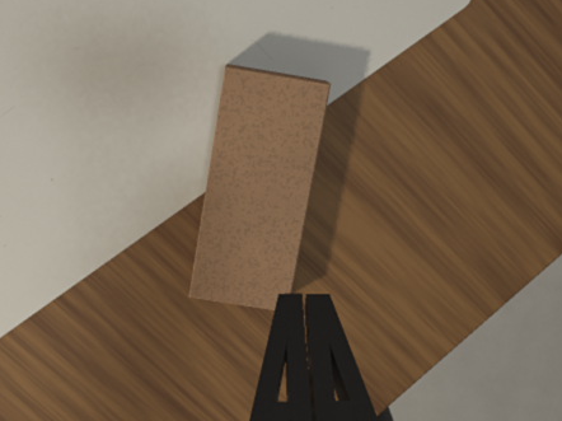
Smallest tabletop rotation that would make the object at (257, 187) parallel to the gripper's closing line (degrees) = 81
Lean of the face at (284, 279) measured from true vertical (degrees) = 90
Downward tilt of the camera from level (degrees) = 74
